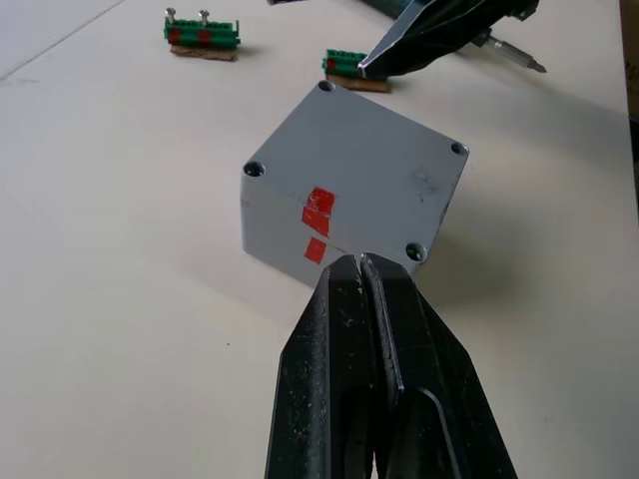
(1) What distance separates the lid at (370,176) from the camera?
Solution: I'd estimate 15.8cm.
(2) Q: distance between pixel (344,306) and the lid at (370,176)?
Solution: They're about 9.7cm apart.
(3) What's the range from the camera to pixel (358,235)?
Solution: Around 14.4cm.
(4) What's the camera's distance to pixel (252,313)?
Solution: 17.9cm, roughly.
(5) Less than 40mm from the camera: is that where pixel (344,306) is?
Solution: No.
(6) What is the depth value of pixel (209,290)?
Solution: 18.2cm from the camera.
